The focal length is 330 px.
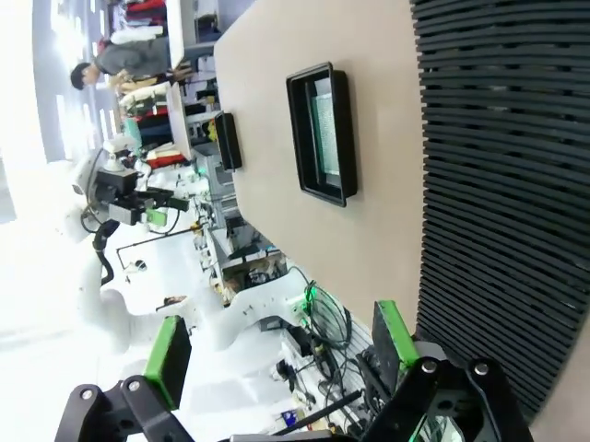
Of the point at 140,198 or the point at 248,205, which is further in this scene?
the point at 248,205

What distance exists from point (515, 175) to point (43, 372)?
14.567ft

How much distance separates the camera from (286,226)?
75.8 cm

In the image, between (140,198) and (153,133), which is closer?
(140,198)

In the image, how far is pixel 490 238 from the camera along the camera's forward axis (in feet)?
0.814

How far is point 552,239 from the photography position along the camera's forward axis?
191mm

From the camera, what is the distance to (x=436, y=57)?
0.242 metres

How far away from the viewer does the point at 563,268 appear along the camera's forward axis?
0.185 metres

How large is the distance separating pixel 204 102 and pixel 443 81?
10.506 feet

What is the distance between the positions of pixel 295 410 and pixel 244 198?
1.040 meters

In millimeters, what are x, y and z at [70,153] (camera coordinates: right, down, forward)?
(-3340, -1109, 4075)

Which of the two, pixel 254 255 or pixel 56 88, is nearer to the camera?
pixel 254 255

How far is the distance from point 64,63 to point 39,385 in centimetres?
449.0

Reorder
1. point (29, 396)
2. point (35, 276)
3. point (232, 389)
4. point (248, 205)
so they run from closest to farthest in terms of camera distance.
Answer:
point (248, 205), point (232, 389), point (29, 396), point (35, 276)

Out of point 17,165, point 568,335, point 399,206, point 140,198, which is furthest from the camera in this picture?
point 17,165

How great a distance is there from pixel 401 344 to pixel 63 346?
4.550 meters

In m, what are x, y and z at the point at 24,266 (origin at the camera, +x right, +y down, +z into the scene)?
(-3.381, 0.478, 3.158)

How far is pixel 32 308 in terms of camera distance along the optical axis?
3.278 metres

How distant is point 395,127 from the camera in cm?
34.7

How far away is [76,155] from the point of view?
4.353 m

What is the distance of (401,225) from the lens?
384mm

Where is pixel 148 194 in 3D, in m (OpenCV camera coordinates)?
(-0.270, -0.061, 0.571)

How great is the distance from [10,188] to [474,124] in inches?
174.61
